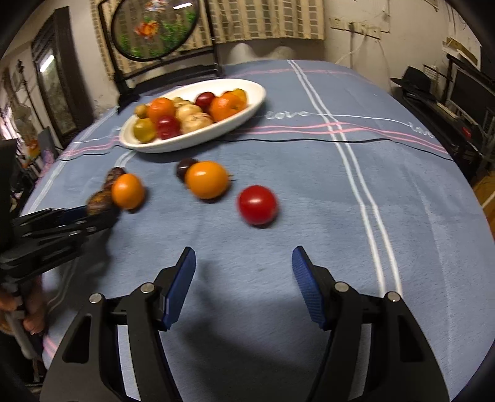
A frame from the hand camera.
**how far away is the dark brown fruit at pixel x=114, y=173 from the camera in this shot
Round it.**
~8 inches.

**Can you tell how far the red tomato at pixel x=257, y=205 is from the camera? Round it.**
~5 inches.

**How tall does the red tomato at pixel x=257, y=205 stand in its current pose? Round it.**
~1 inch.

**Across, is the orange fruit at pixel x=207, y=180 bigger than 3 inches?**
No.

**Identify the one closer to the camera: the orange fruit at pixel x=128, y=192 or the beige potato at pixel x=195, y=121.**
The orange fruit.

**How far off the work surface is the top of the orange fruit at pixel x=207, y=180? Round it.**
~1 inch.

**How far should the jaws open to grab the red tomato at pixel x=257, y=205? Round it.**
~1 inch.

